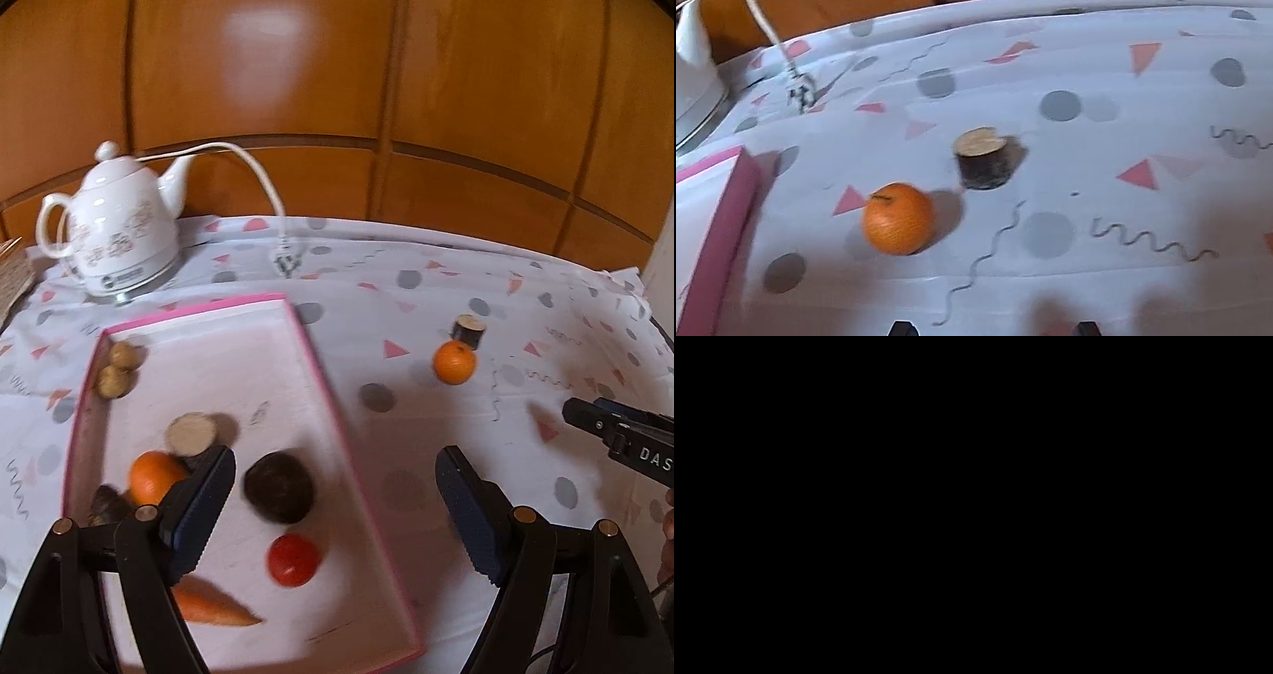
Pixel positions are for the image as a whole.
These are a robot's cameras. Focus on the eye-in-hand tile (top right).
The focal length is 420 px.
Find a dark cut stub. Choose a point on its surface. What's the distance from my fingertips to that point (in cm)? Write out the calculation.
Where the fingertips would meet: at (996, 334), depth ≈ 12.9 cm
Dark cut stub: at (983, 156), depth ≈ 24.1 cm
Forward = object depth - fingertip depth = 24.1 - 12.9 = 11.2 cm
Right of the fingertips ≈ -0.7 cm
Down from the fingertips ≈ -7.2 cm
Total distance = sqrt(forward^2 + right^2 + down^2) = sqrt(11.2^2 + (-0.7)^2 + (-7.2)^2) = 13.3 cm
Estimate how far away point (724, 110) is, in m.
0.428
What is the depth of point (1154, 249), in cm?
20.5
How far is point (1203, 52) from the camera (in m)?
0.279
